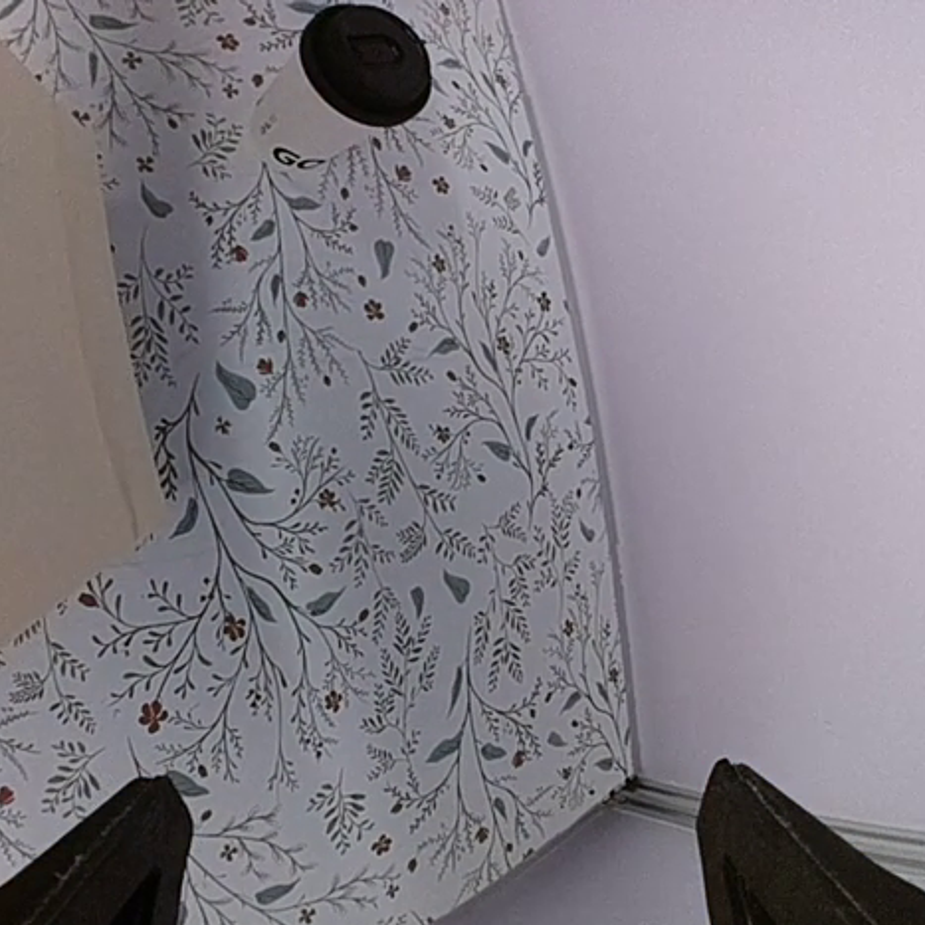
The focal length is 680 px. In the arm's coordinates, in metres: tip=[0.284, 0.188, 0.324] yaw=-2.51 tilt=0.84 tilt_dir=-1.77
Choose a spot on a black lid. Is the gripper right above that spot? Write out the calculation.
Black lid: at (363, 60)
Going straight down, the gripper lands at: (77, 610)
Gap right in the image ≈ 0.113 m
Gap up in the image ≈ 0.310 m
Image right, in the arm's axes = (cos(yaw), sin(yaw)) = (cos(-2.51), sin(-2.51)) = (-0.807, -0.590)
Image up, in the arm's axes = (-sin(yaw), cos(yaw)) = (0.590, -0.807)
Move = gap right * image right + gap up * image up = 0.113 * (-0.807, -0.590) + 0.310 * (0.590, -0.807) = (0.092, -0.317) m
Goal = tip + move = (0.284, 0.188) + (0.092, -0.317) = (0.376, -0.129) m
Distance to move = sqrt(0.092^2 + (-0.317)^2) = 0.330 m
Lined up (within 0.02 m)? 0.330 >= 0.02, so no
